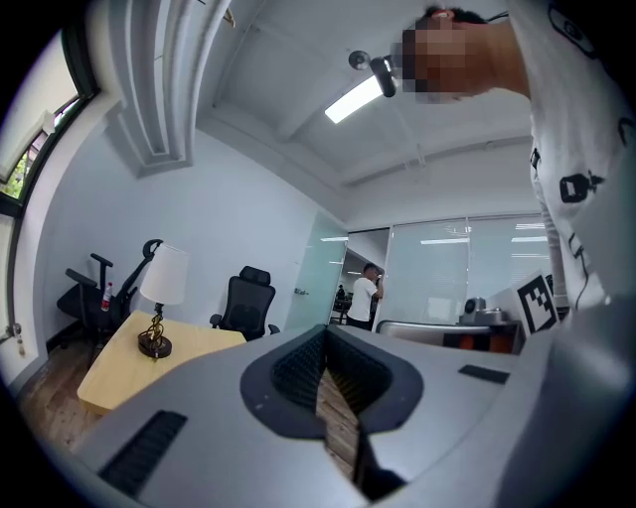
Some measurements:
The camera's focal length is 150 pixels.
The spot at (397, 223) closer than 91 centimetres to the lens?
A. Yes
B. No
B
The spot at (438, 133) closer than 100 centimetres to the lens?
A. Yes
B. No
B
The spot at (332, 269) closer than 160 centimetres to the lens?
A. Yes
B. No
B
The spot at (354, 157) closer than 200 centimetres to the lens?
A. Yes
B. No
B
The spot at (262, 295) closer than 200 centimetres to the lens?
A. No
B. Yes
B
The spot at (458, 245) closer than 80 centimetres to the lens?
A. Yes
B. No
B
